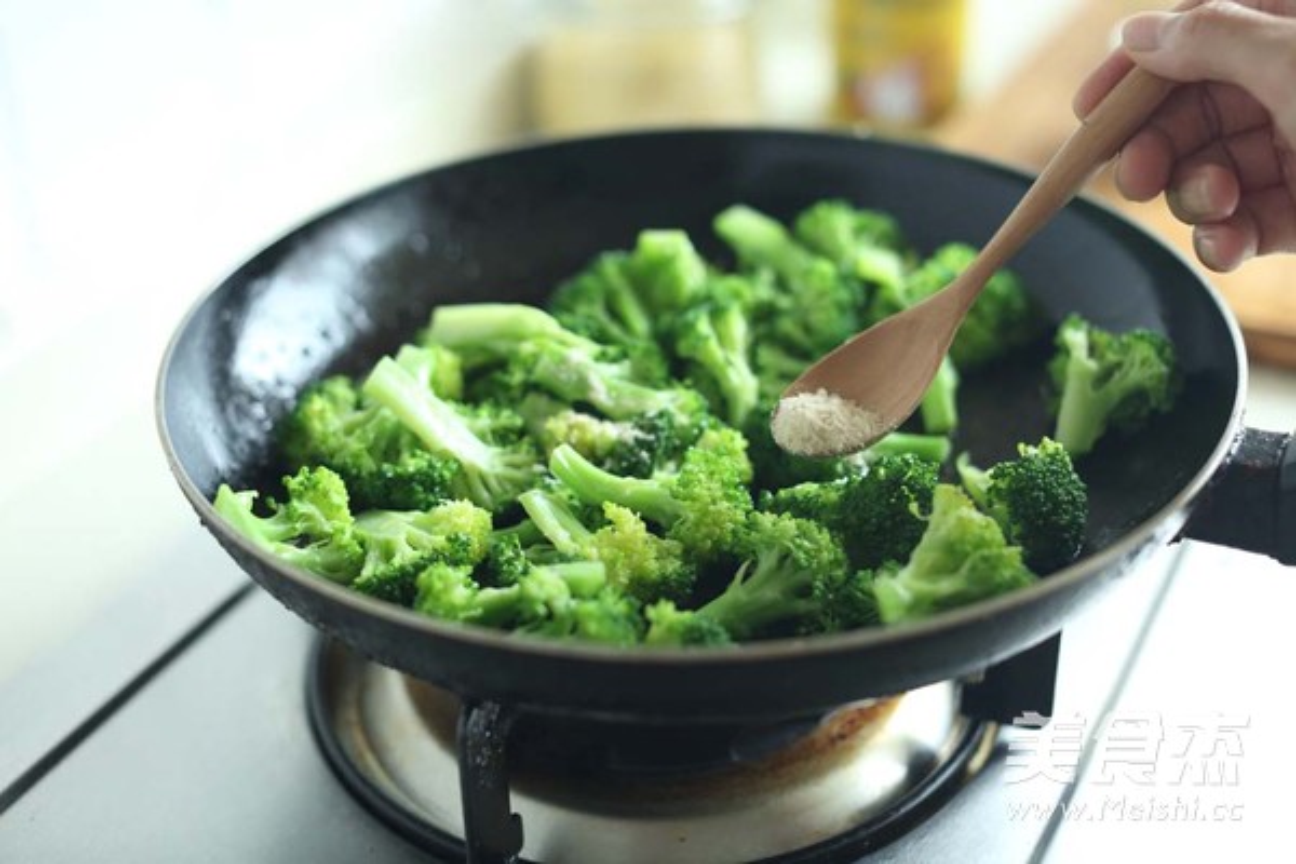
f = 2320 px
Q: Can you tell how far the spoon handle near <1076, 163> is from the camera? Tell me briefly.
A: The depth is 22.8 in.
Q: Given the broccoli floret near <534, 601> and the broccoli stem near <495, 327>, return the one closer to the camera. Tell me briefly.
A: The broccoli floret is nearer the lens.
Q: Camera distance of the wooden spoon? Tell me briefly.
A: It's about 23.6 in away.
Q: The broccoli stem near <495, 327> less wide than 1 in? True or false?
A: True.
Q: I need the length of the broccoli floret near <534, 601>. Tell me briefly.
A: 2.1 in or so.
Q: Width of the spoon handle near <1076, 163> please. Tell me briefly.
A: roughly 0.4 in
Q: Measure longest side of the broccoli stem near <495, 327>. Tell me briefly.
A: About 1.8 in.
